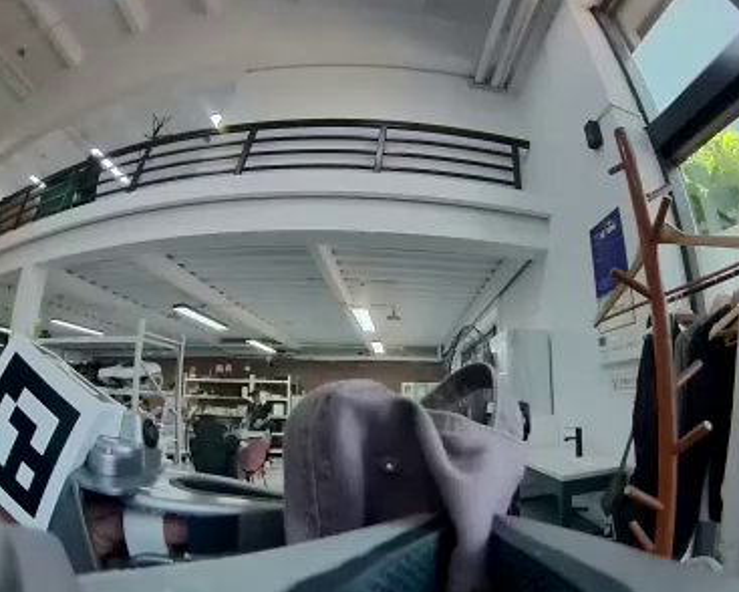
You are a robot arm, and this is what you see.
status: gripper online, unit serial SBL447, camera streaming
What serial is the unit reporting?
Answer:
Serial SBL447
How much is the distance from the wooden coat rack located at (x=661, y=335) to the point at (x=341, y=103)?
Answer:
3.42 m
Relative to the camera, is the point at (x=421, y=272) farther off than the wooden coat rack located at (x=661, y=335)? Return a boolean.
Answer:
True
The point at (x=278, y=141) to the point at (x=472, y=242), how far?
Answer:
2.02 m
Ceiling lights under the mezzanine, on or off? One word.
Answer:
On
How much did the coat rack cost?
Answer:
Can't tell its price from the photo.
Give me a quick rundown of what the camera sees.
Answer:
Indoor workspace with white walls, a railed mezzanine overhead and shelving in the background. A greyish-pink cap is up close between the gripper parts, with a black-and-white square marker at the left. On the right there's a wooden coat rack, dark hanging clothes and a window.
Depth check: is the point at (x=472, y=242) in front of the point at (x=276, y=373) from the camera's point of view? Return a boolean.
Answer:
True
